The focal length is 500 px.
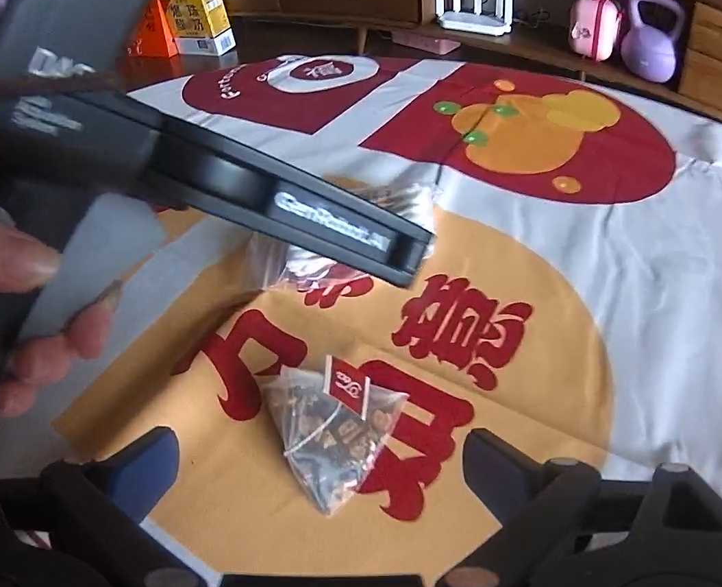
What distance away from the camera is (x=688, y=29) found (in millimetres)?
1084

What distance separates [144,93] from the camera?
0.47 m

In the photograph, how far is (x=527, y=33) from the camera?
1.49 meters

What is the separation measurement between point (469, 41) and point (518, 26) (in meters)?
0.22

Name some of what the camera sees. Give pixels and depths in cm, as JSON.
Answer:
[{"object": "tea bag", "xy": [335, 430], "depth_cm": 18.6}]

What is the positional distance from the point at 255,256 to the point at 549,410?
16.2 cm

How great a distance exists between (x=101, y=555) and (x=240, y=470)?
13.4 centimetres

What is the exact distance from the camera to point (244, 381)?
215 mm

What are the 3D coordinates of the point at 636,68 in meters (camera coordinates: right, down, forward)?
(0.828, -0.668, 1.254)

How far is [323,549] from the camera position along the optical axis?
0.16 m

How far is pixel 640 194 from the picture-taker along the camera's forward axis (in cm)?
30.4

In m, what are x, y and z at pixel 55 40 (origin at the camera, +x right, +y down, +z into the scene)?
(-0.073, -0.064, 0.098)

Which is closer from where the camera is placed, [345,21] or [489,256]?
[489,256]

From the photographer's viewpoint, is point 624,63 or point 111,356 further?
point 624,63

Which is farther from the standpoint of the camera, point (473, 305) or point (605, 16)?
point (605, 16)

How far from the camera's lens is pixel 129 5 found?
0.11 metres

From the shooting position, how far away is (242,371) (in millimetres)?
218

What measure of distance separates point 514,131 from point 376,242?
0.839 ft
